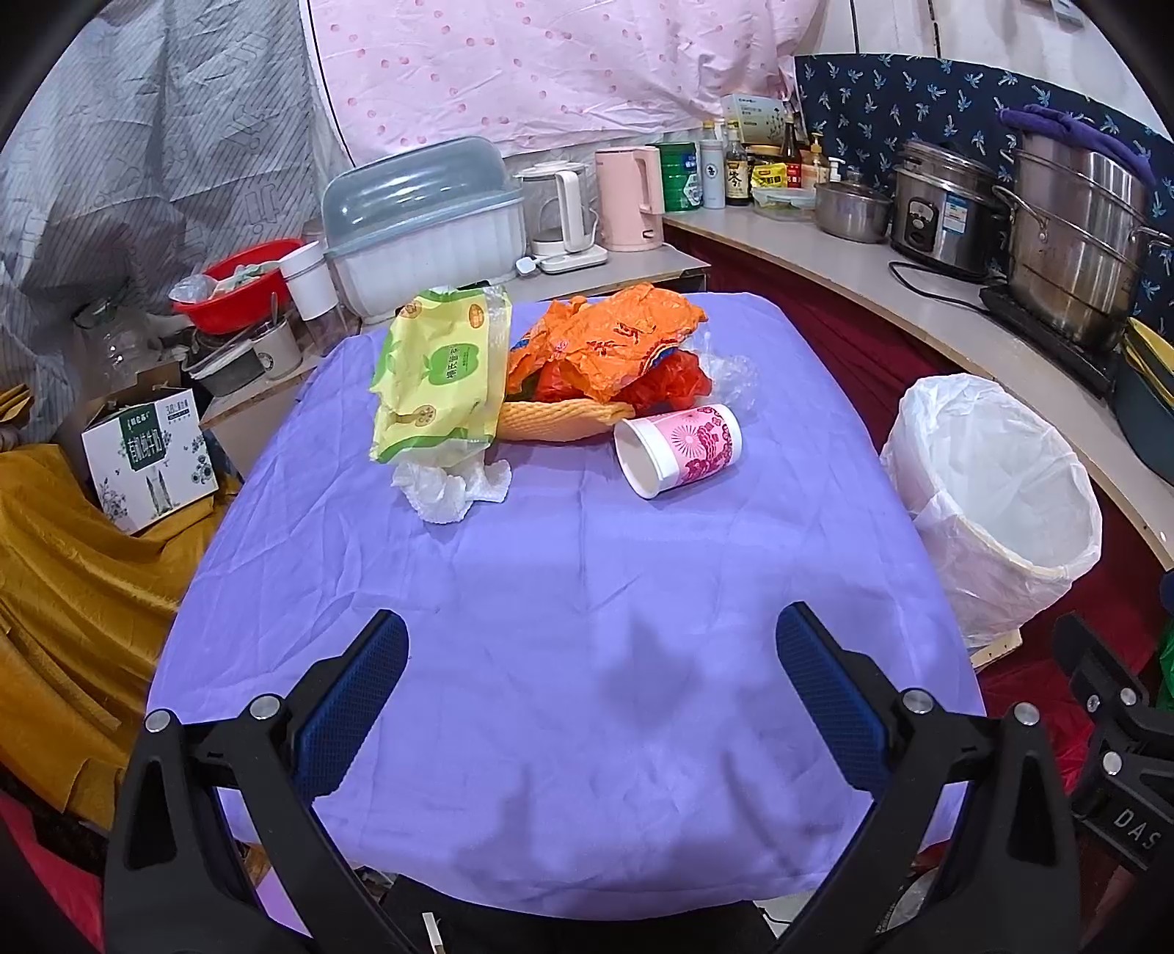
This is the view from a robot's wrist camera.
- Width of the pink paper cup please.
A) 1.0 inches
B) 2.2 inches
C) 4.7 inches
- B) 2.2 inches
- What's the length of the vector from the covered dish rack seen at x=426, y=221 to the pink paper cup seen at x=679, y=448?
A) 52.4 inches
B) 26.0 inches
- B) 26.0 inches
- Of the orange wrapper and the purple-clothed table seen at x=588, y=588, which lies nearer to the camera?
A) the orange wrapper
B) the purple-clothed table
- B) the purple-clothed table
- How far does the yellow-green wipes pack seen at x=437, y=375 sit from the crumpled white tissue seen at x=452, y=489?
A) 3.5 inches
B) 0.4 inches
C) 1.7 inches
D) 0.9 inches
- A) 3.5 inches
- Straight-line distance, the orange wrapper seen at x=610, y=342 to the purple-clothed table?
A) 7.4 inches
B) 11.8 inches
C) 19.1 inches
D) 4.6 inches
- A) 7.4 inches
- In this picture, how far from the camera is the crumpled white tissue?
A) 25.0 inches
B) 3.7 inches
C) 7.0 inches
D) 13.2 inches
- D) 13.2 inches
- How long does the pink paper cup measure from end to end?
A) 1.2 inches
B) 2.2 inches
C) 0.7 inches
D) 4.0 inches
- D) 4.0 inches
